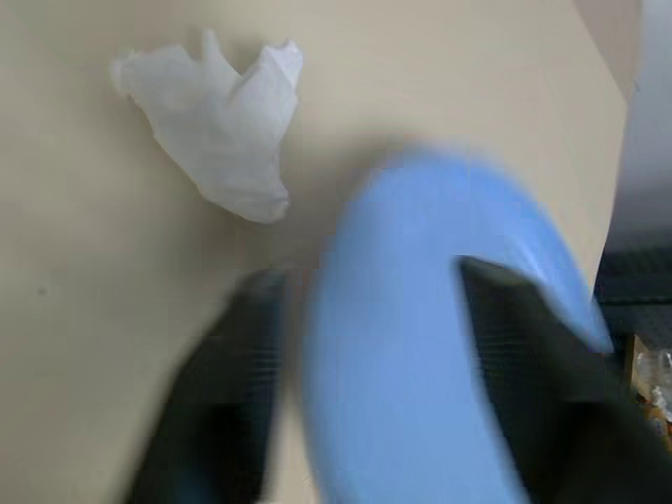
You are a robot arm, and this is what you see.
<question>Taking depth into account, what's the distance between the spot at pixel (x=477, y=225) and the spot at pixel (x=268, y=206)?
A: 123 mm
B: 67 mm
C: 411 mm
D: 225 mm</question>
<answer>A</answer>
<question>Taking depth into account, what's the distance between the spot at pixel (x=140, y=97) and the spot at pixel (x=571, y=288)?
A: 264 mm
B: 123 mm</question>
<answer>A</answer>
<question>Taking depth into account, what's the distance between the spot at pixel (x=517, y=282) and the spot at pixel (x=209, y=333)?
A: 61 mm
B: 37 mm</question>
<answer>A</answer>
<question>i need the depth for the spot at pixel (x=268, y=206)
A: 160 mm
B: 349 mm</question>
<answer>A</answer>
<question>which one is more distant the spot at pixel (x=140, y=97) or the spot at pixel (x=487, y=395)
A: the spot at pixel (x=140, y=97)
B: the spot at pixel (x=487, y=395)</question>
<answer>A</answer>
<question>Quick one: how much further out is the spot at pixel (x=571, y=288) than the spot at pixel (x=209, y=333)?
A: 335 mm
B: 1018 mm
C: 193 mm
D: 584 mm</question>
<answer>C</answer>
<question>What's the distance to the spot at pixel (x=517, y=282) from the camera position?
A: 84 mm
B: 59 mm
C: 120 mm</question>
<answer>A</answer>
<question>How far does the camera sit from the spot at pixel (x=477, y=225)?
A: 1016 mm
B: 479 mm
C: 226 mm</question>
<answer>C</answer>
